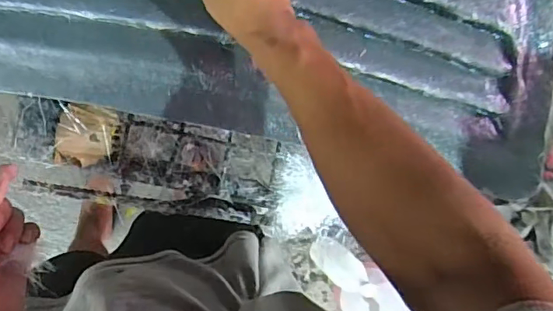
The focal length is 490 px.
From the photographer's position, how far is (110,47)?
446 millimetres

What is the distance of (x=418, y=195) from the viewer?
35.5cm

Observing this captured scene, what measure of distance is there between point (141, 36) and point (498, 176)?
0.41 m

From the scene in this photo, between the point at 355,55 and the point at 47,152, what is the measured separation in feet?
1.06

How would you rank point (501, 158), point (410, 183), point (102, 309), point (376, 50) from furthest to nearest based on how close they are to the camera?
point (501, 158) → point (376, 50) → point (102, 309) → point (410, 183)

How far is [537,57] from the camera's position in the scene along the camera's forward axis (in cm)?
57.6

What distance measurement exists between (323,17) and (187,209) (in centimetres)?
24.3

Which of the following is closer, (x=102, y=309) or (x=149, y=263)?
(x=102, y=309)

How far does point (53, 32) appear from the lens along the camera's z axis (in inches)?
17.00

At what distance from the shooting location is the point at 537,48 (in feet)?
1.90

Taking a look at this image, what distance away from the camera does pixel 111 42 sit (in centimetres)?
44.8

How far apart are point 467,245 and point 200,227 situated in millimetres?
612

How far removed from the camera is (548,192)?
63.3cm

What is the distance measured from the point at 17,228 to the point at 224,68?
23.7 centimetres

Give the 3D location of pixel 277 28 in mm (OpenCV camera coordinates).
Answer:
(-1, -106, 410)

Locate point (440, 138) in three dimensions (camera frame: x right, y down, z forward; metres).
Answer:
(0.164, -0.021, 0.560)

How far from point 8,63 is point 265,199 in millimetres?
302

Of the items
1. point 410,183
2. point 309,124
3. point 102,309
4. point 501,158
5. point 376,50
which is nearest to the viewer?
point 410,183

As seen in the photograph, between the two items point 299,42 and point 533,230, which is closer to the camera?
point 299,42

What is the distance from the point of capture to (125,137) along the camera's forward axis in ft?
1.63

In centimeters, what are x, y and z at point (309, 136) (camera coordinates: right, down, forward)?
(2.3, -1.6, 40.4)

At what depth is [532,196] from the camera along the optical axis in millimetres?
619

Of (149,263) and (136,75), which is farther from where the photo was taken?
(149,263)
